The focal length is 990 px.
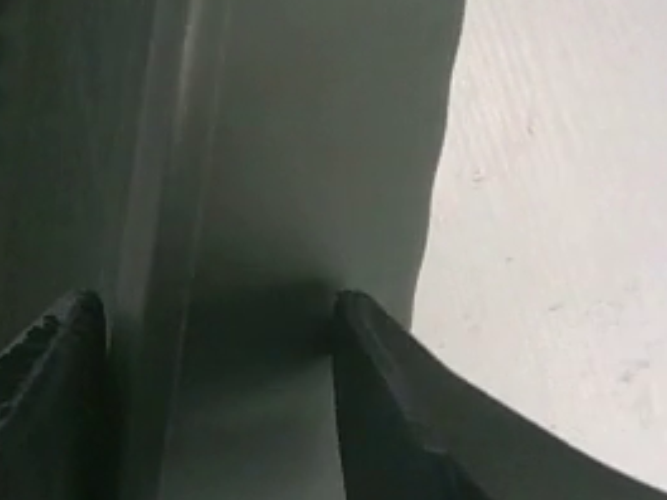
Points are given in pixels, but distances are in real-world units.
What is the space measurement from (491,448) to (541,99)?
338 mm

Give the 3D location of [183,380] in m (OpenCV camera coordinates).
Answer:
(-0.021, 0.018, 0.134)

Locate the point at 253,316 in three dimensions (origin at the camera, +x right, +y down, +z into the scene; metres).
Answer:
(-0.012, 0.010, 0.143)

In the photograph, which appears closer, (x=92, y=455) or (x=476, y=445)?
(x=476, y=445)

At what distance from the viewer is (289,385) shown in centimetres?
15.3

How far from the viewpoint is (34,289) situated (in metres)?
0.285

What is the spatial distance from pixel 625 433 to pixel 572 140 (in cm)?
13.0

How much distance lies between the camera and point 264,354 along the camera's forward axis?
0.479ft

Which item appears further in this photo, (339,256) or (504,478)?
(339,256)

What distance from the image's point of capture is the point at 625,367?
1.445 feet

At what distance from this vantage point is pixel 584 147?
420mm

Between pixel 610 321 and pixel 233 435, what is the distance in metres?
0.318

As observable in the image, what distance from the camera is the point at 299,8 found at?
0.137m

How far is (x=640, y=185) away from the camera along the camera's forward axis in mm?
431

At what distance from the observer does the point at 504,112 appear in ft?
1.331

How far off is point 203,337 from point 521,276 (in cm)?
29.8

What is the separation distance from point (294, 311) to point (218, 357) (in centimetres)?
1.6

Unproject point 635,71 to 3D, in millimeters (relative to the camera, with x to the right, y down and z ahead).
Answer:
(125, -75, 423)

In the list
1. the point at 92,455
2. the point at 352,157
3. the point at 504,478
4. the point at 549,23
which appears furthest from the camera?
the point at 549,23

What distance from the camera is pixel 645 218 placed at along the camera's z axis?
1.423 ft

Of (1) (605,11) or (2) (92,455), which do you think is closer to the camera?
(2) (92,455)

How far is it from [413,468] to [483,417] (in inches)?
0.49

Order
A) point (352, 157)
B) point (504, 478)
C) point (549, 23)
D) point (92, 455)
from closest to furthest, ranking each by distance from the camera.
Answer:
point (504, 478) → point (92, 455) → point (352, 157) → point (549, 23)
